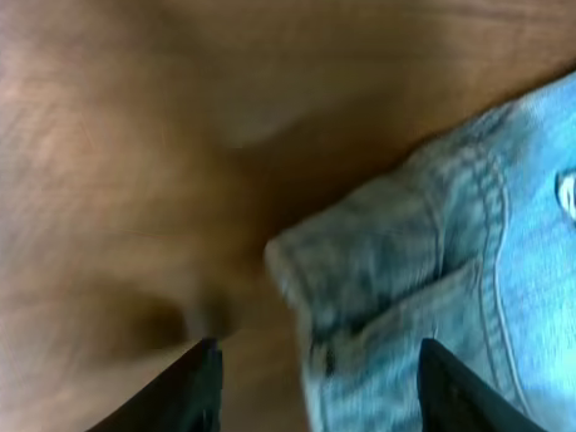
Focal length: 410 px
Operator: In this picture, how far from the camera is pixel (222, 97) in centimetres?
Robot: Roughly 8.5 cm
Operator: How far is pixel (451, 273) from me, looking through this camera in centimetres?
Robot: Roughly 12.2 cm
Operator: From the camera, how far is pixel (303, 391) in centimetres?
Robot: Roughly 13.3 cm
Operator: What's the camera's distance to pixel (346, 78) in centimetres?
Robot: Roughly 9.7 cm
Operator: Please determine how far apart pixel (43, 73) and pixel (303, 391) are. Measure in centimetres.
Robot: Roughly 11.2 cm
